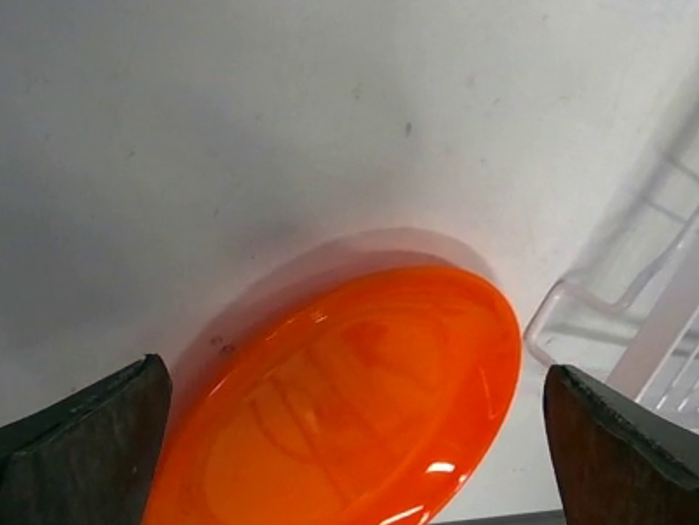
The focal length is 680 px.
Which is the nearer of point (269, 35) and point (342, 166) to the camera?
point (269, 35)

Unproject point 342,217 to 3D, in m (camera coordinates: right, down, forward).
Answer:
(-0.002, -0.013, 0.202)

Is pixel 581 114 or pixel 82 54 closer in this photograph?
pixel 82 54

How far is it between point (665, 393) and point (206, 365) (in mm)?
322

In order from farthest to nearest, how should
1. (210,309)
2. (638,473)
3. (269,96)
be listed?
1. (210,309)
2. (269,96)
3. (638,473)

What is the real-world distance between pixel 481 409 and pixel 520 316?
0.138ft

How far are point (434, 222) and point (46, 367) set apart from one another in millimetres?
123

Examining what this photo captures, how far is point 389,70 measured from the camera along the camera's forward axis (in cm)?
18.6

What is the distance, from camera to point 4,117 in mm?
141

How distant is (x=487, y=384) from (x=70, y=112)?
0.183 meters

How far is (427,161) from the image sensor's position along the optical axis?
8.26 inches

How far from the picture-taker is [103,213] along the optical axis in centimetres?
16.2

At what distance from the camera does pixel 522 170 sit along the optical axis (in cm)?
23.6

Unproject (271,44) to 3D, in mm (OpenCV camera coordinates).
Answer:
(-18, -51, 164)

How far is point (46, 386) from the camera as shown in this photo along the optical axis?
0.176 metres

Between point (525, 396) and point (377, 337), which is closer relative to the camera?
point (377, 337)

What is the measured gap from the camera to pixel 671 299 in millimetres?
244

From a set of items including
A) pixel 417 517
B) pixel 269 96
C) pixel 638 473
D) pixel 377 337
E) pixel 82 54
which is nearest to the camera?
pixel 638 473

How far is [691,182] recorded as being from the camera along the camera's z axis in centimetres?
30.6

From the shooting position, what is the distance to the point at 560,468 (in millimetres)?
133

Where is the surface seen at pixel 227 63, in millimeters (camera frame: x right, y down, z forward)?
(-28, -46, 160)

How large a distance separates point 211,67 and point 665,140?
20.0 cm

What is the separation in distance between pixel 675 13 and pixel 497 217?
0.315ft
